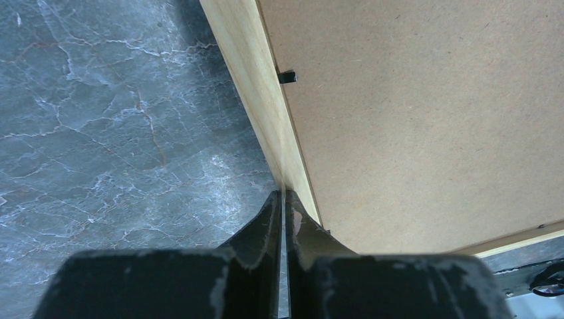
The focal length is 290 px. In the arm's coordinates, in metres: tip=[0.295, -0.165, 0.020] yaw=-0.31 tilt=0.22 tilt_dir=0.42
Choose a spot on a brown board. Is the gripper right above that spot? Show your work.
Brown board: at (425, 94)
Going straight down, the gripper lands at: (278, 176)
Offset right in the image ≈ 0.070 m
Offset up in the image ≈ 0.047 m
Image right, in the arm's axes = (cos(yaw), sin(yaw)) = (cos(-0.31), sin(-0.31)) = (0.952, -0.305)
Image up, in the arm's axes = (-sin(yaw), cos(yaw)) = (0.305, 0.952)
Move = offset right * image right + offset up * image up = 0.070 * (0.952, -0.305) + 0.047 * (0.305, 0.952) = (0.081, 0.023) m
Goal = tip + move = (0.295, -0.165) + (0.081, 0.023) = (0.376, -0.142) m
Length of the move = sqrt(0.081^2 + 0.023^2) = 0.084 m
Lined up (within 0.02 m)? 0.084 >= 0.02, so no
